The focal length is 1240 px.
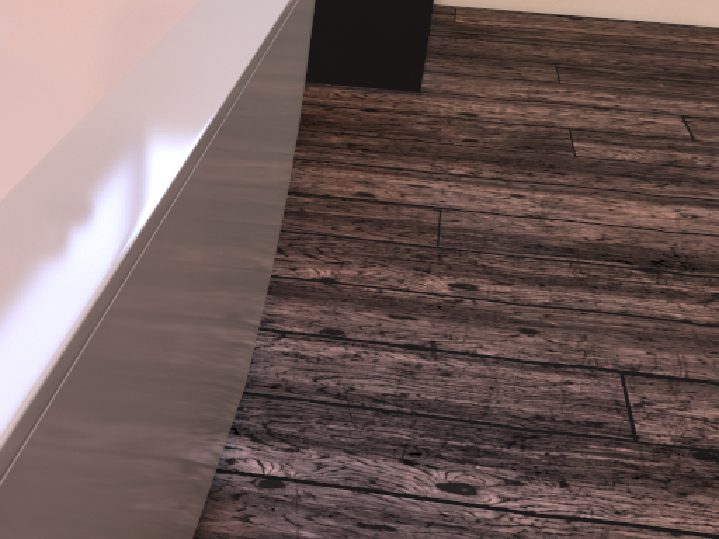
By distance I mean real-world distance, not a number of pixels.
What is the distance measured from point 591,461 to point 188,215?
105 centimetres

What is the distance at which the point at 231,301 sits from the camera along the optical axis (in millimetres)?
1203

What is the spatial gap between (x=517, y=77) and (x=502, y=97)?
0.22 meters

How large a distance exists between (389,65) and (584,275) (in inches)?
46.3

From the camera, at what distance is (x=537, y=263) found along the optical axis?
93.9 inches

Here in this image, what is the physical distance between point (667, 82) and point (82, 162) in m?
3.05

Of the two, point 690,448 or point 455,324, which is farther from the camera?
point 455,324

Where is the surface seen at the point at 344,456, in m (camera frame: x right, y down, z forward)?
(-0.02, 0.26, 1.73)

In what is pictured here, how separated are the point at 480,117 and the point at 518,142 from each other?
20cm

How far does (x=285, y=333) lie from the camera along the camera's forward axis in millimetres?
2041

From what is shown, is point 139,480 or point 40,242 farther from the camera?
point 139,480

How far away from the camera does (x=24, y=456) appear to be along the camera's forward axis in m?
0.55

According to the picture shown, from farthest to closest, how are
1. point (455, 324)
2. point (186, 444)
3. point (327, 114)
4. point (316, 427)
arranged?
point (327, 114) → point (455, 324) → point (316, 427) → point (186, 444)

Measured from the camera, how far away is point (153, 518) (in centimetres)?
95

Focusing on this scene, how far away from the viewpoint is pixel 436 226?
8.23 ft

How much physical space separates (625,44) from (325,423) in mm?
2565

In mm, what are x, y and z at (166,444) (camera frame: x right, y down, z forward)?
(-147, 134, 942)

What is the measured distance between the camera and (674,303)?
2.27 metres

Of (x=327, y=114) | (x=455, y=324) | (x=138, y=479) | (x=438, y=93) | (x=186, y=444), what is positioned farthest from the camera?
(x=438, y=93)

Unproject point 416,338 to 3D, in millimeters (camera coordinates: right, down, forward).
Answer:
(92, 114, 2063)

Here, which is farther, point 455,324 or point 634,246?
point 634,246

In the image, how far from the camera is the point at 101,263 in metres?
0.68

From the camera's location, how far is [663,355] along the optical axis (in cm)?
209
